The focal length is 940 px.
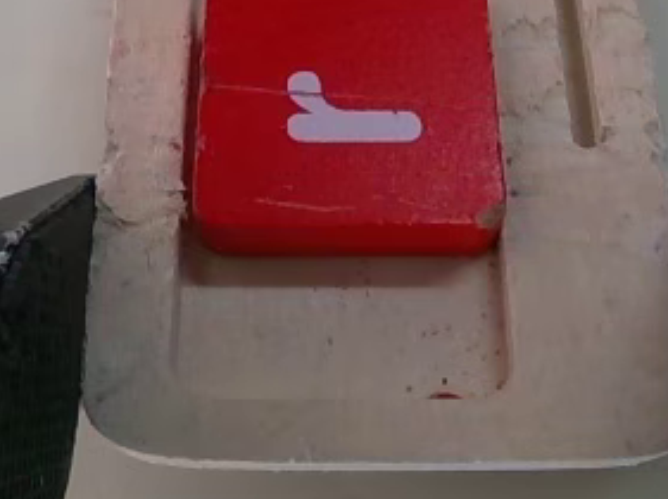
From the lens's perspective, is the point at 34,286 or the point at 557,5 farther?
the point at 557,5

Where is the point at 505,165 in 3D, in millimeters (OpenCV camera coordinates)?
(18, -9, 100)

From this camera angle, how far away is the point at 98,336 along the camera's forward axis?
95 millimetres

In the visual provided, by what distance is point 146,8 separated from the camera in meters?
0.104

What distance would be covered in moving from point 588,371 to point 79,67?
6.8 centimetres

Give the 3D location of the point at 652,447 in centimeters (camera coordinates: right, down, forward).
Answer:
(2.9, 1.8, 9.0)

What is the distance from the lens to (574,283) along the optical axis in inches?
3.77

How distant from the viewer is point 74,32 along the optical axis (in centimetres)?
11.4

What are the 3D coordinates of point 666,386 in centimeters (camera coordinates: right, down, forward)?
(3.2, 1.3, 9.2)

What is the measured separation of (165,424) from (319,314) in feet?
0.060

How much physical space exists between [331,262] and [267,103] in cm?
1.8

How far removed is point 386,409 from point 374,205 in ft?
0.065

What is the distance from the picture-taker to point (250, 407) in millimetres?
92

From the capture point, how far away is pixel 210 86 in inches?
3.85

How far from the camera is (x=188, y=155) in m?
0.099

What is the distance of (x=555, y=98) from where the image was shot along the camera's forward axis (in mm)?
102

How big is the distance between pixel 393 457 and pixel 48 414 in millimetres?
32

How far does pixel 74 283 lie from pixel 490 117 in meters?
0.045

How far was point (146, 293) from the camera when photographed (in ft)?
0.313
